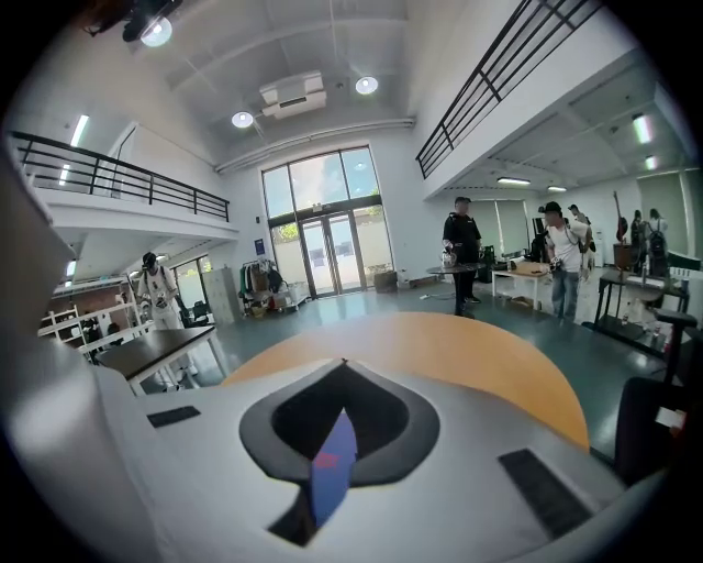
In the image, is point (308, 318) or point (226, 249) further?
point (226, 249)

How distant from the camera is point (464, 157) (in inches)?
81.67

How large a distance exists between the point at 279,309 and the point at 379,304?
2.516m

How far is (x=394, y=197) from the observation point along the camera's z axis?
3.973 meters

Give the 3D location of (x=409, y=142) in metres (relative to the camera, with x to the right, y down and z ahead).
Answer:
(1.735, -3.845, 3.734)

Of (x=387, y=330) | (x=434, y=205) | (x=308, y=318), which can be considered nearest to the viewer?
(x=387, y=330)

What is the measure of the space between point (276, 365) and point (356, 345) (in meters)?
0.291

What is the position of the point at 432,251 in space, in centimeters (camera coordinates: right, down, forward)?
(225.2, -73.1, 409.8)

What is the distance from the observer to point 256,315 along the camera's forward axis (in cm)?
387.3

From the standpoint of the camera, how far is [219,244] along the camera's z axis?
166.76 inches

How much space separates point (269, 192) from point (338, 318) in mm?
4070

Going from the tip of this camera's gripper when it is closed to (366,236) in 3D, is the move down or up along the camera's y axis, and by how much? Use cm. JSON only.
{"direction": "up", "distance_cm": 118.8}

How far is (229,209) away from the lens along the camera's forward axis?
4.107 meters

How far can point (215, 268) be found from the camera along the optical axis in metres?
4.348

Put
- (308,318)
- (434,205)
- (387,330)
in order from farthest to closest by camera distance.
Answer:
(434,205) > (308,318) > (387,330)

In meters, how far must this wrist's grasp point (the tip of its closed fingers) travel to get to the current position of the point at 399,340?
0.492

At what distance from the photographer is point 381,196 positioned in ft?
13.094

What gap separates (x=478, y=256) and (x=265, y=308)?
15.091ft

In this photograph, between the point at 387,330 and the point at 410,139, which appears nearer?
the point at 387,330

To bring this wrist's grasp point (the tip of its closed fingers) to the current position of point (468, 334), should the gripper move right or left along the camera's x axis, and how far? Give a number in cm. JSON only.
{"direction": "right", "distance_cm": 39.0}

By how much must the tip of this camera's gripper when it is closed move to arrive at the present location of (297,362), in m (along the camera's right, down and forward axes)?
(-0.166, 0.233, 0.413)

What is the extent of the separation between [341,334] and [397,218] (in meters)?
4.042

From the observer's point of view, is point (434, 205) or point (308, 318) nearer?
point (308, 318)

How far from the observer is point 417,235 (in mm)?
4069

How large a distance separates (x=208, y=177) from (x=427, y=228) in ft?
19.983

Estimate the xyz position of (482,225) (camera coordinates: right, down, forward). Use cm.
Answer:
(401.3, -156.7, 399.6)

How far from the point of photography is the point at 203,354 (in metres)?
2.065
